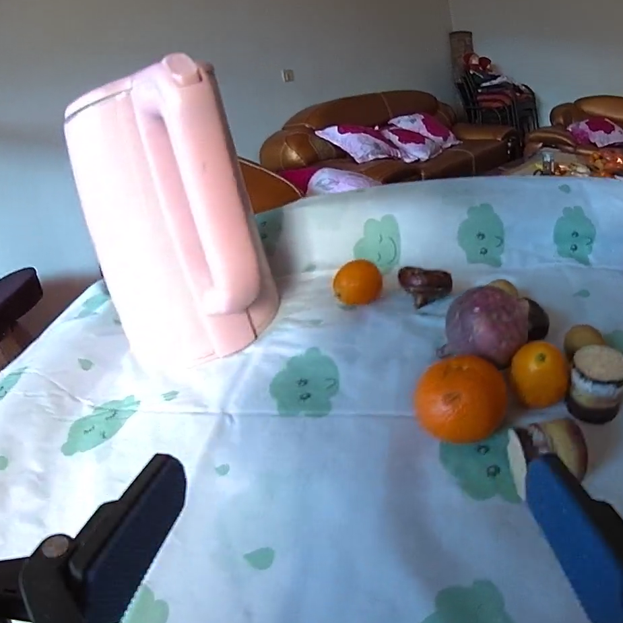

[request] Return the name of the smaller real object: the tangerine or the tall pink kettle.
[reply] The tangerine.
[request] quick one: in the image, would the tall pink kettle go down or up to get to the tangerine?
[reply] Down.
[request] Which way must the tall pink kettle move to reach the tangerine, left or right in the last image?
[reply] Right.
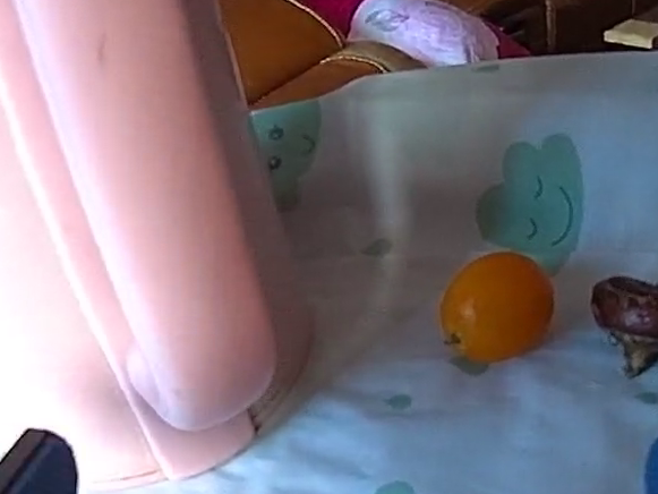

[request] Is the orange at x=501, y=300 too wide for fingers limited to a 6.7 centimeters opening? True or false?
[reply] False.
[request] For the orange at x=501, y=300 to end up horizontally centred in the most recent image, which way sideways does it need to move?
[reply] Left.
